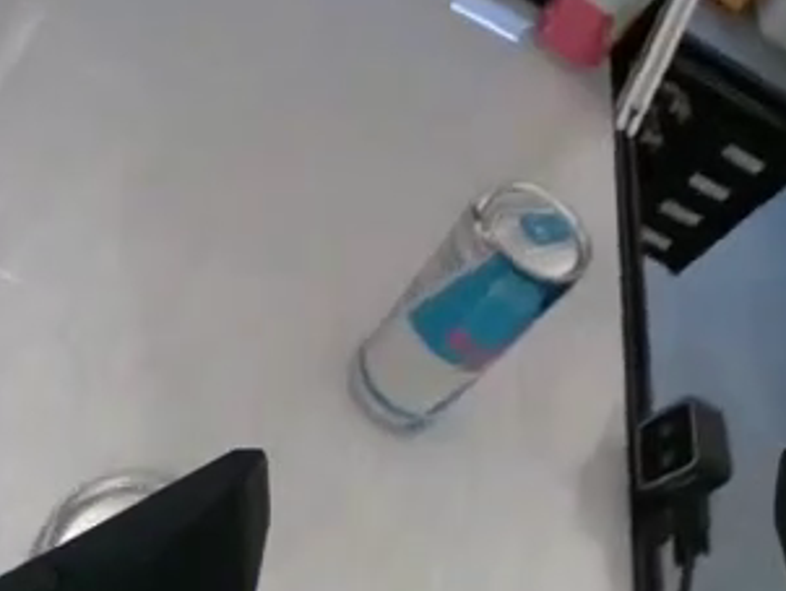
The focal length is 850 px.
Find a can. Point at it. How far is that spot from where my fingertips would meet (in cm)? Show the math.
Where the fingertips would meet: pixel (515, 484), depth ≈ 11.0 cm
Can: pixel (514, 259), depth ≈ 32.1 cm
Ahead = object depth - fingertip depth = 32.1 - 11.0 = 21.1 cm
Right of the fingertips ≈ 1.9 cm
Down from the fingertips ≈ -4.9 cm
Total distance = sqrt(ahead^2 + right^2 + down^2) = sqrt(21.1^2 + 1.9^2 + (-4.9)^2) = 21.7 cm
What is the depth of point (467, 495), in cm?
42.4
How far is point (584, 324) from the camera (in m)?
0.54
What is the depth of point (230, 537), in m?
0.09
